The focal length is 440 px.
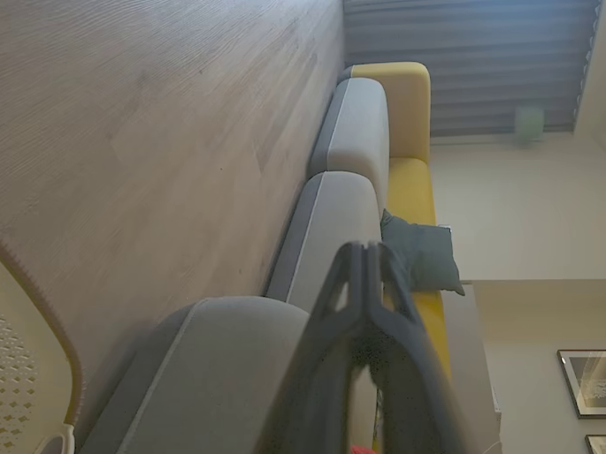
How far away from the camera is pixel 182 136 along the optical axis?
3.300ft

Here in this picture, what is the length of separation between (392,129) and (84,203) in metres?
2.520

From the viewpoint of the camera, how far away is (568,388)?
83.88 inches

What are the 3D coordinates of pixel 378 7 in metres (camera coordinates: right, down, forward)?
(0.575, -1.725, 3.256)

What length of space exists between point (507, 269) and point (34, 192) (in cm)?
243.8

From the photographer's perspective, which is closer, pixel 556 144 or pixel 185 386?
pixel 185 386

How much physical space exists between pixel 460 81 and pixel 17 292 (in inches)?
144.17

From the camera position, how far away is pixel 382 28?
334.4cm

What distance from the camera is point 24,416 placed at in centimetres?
48.8

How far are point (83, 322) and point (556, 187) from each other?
3176mm

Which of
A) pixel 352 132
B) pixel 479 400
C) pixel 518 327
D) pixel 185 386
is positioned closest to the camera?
pixel 185 386

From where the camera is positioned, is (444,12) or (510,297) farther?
(444,12)

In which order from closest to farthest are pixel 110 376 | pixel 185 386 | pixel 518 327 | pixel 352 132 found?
pixel 185 386 < pixel 110 376 < pixel 352 132 < pixel 518 327

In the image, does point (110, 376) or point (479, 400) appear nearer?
point (110, 376)

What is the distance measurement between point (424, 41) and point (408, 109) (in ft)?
2.866

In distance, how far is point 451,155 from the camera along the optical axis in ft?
11.637

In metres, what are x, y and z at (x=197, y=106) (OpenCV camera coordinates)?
(-0.247, -0.289, 1.069)

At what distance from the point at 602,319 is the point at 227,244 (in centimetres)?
234.9

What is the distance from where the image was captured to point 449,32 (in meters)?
3.252

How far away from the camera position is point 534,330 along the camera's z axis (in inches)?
95.13

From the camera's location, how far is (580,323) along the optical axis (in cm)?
238.8

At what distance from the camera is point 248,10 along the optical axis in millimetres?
1369

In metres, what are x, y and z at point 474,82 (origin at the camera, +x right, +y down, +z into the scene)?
(1.441, -1.231, 3.449)
